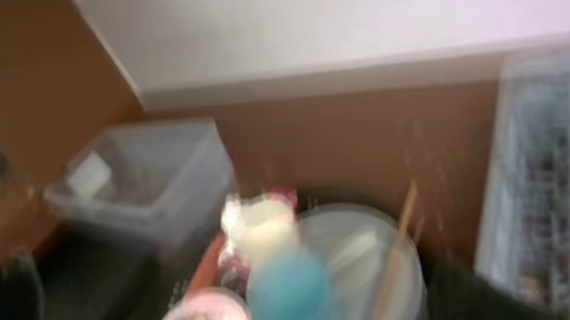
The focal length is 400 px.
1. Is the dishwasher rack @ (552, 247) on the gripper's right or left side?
right
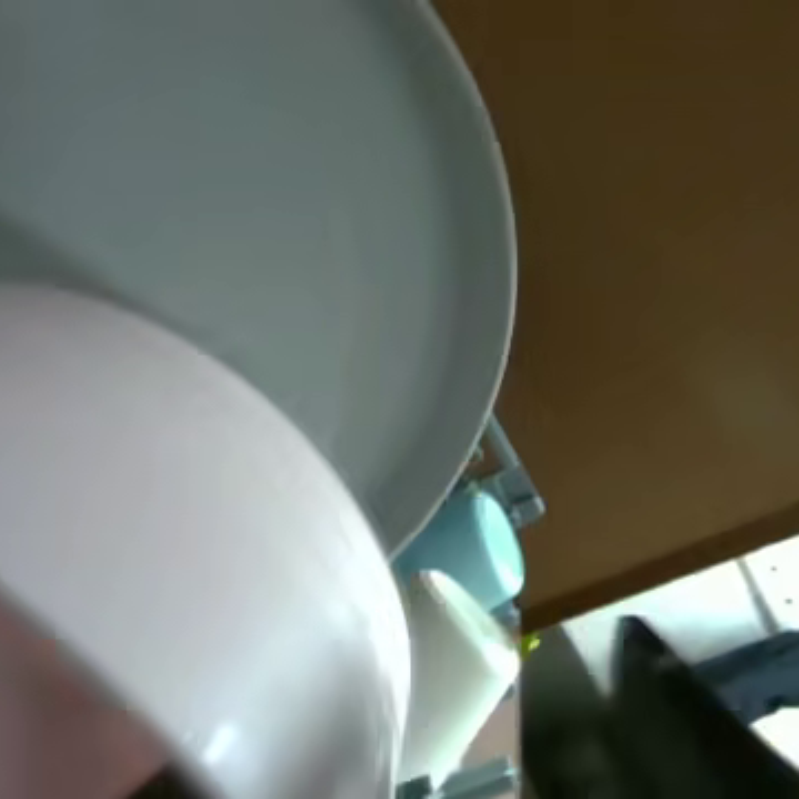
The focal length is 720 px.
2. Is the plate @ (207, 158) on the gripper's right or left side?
left
